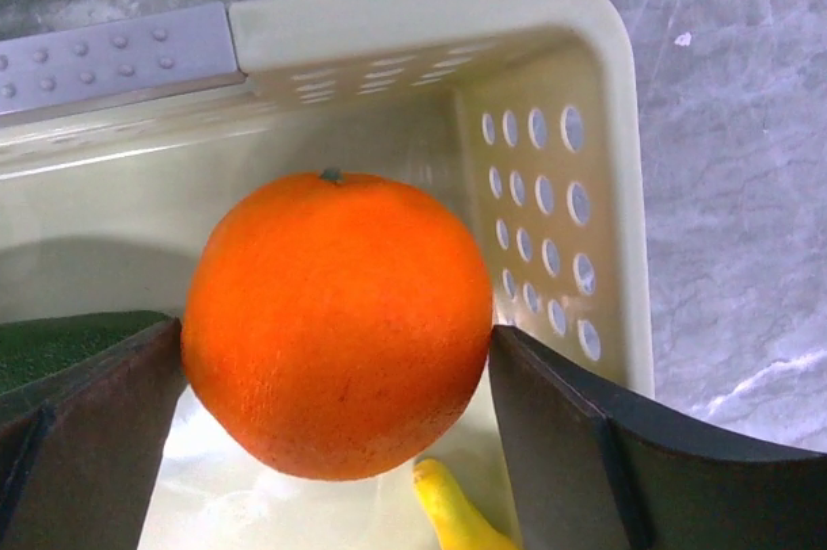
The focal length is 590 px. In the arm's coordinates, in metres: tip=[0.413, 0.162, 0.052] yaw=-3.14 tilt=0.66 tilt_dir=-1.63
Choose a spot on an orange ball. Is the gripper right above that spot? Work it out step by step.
Orange ball: pixel (338, 331)
Where the gripper would land: (336, 337)
Error right in the picture: about 0.000 m
Error up in the picture: about 0.013 m
Picture right, in the arm's axes = (cos(yaw), sin(yaw)) = (cos(-3.14), sin(-3.14)) = (-1.000, -0.002)
Picture up, in the arm's axes = (-sin(yaw), cos(yaw)) = (0.002, -1.000)
Move = error right * picture right + error up * picture up = 0.000 * (-1.000, -0.002) + 0.013 * (0.002, -1.000) = (0.000, -0.013) m
Target = tip + move = (0.413, 0.162) + (0.000, -0.013) = (0.413, 0.149) m
Distance to move = sqrt(0.000^2 + (-0.013)^2) = 0.013 m
Lined up (within 0.02 m)? 0.013 < 0.02, so yes
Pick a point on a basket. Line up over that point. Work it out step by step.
Basket: pixel (11, 179)
Where the gripper would land: (336, 337)
Error right in the picture: about -0.096 m
Error up in the picture: about 0.038 m
Picture right, in the arm's axes = (cos(yaw), sin(yaw)) = (cos(-3.14), sin(-3.14)) = (-1.000, -0.002)
Picture up, in the arm's axes = (-sin(yaw), cos(yaw)) = (0.002, -1.000)
Move = error right * picture right + error up * picture up = -0.096 * (-1.000, -0.002) + 0.038 * (0.002, -1.000) = (0.096, -0.038) m
Target = tip + move = (0.413, 0.162) + (0.096, -0.038) = (0.509, 0.124) m
Distance to move = sqrt(0.096^2 + (-0.038)^2) = 0.103 m
Lined up before moving (within 0.02 m)? 0.103 >= 0.02, so no
